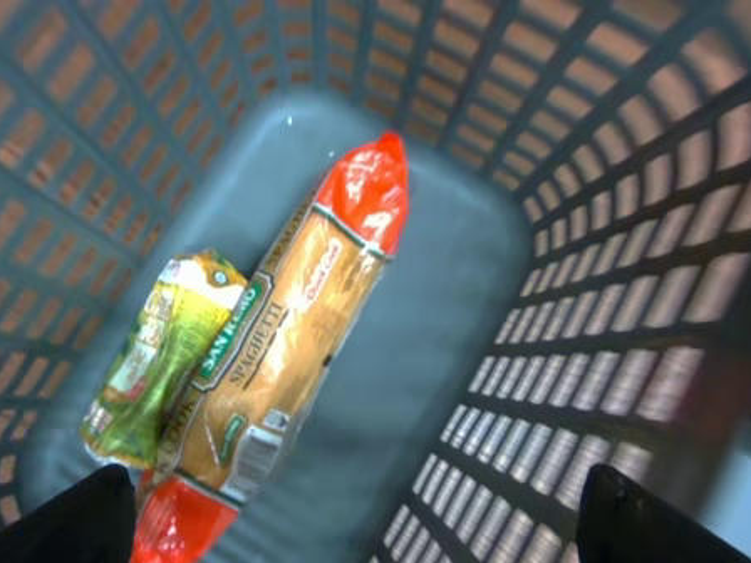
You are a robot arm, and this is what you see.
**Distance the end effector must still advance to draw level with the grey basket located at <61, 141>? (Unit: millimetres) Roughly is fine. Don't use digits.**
one hundred eighty-five millimetres

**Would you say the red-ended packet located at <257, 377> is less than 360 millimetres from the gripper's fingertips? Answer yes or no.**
yes

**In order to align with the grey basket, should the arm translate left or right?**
left

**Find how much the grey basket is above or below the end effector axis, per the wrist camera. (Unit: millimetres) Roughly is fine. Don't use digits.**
thirty millimetres up

